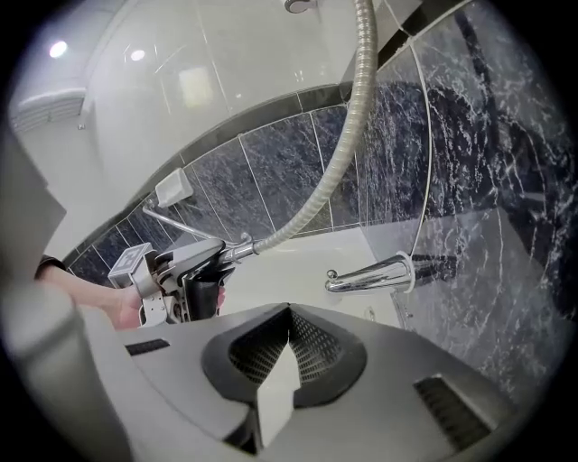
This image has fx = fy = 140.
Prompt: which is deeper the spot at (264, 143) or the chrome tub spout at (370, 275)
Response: The spot at (264, 143), I'd say.

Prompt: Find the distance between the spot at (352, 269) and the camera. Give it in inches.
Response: Maybe 15.6 inches.

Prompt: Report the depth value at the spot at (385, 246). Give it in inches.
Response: Somewhere near 11.1 inches.

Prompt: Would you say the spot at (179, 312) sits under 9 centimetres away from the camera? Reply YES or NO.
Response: NO

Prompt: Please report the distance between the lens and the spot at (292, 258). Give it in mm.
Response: Looks like 513 millimetres.

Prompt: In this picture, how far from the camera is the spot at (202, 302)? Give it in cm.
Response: Maybe 16.6 centimetres.

